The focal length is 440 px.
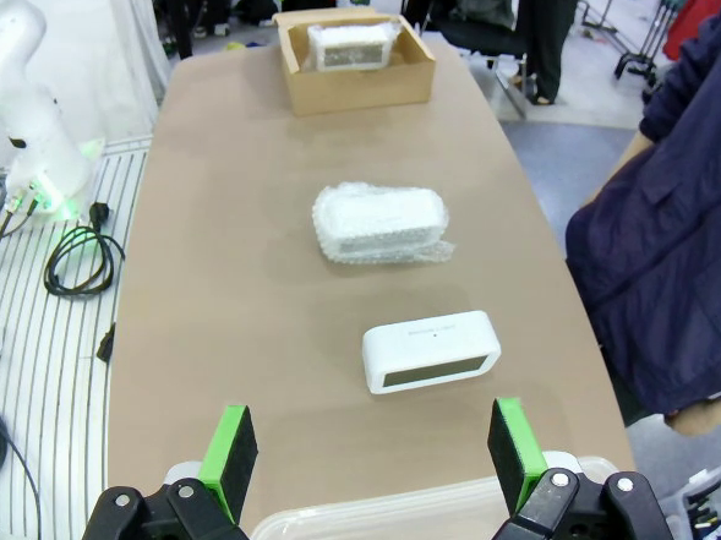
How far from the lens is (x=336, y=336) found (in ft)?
1.653

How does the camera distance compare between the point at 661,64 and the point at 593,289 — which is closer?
the point at 593,289

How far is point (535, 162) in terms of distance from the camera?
201.3cm

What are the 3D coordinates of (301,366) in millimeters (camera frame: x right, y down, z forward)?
(-65, 106, 481)

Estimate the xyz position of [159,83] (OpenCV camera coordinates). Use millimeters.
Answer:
(-1031, -964, 2000)

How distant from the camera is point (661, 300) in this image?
0.509 m

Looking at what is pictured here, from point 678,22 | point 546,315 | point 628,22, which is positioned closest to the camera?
point 546,315

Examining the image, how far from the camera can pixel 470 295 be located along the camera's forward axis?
1.772ft

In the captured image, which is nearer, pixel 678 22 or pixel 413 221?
pixel 413 221

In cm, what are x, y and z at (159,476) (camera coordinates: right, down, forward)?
(-21.3, 21.6, 40.1)

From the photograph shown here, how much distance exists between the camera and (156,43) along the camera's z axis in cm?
186.7

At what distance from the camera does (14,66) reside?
0.512 meters

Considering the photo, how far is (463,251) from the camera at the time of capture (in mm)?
578

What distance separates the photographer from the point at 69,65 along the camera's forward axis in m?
1.461

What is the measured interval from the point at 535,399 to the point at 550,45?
2206 mm

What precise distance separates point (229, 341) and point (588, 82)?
295.8 cm

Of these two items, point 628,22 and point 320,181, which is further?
point 628,22

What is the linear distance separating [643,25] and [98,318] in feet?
15.632

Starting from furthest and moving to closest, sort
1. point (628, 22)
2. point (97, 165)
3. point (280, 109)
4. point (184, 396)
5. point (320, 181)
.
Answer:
point (628, 22) → point (97, 165) → point (280, 109) → point (320, 181) → point (184, 396)

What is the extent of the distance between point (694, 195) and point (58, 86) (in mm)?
2177

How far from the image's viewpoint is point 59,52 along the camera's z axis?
4.562 ft

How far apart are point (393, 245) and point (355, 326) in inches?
4.19

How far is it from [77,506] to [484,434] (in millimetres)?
560
